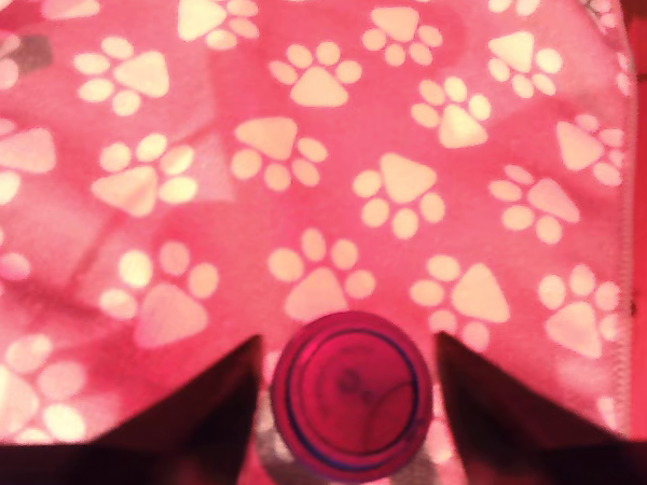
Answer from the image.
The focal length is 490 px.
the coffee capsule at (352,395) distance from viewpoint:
106 millimetres
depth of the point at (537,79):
199 millimetres
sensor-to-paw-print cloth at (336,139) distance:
175 millimetres
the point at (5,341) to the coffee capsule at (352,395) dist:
92 millimetres
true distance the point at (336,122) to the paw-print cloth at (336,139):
8 millimetres
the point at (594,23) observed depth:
207 millimetres
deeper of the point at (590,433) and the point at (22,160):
the point at (22,160)
